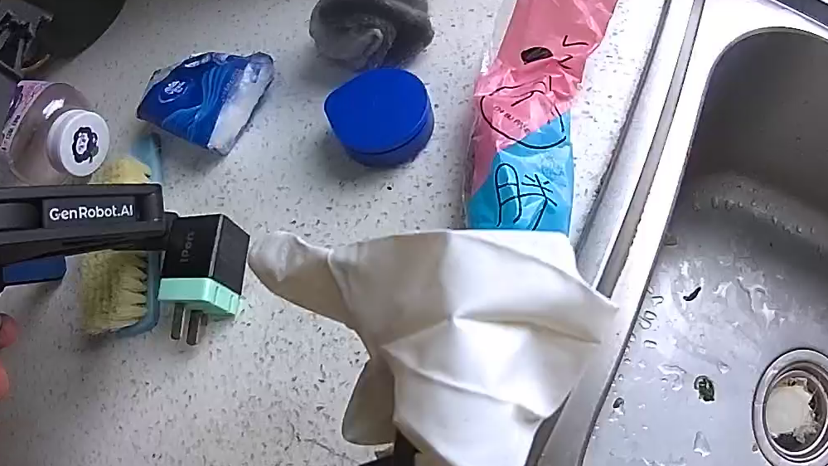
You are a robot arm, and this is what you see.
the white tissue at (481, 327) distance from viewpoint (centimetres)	9.3
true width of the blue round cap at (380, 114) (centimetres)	4.1
